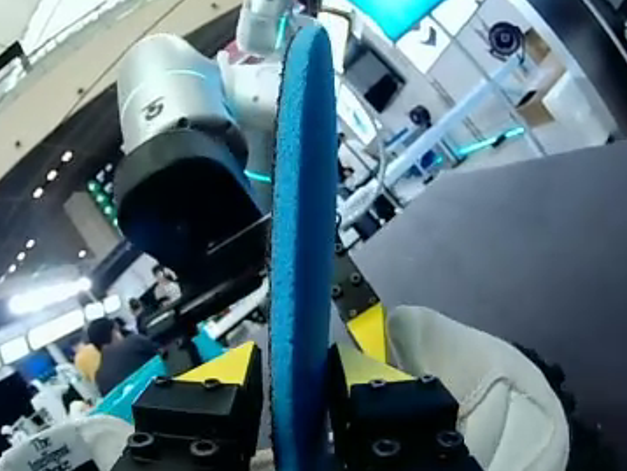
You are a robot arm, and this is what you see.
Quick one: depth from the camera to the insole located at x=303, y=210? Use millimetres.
83 millimetres.

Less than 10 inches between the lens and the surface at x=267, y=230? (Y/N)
Y.

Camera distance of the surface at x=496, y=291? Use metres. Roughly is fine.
0.31 metres.

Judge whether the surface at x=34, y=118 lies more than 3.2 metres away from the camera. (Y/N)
Y.

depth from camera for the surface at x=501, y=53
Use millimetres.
2376 millimetres.

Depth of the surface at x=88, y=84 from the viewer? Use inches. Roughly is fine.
189 inches.

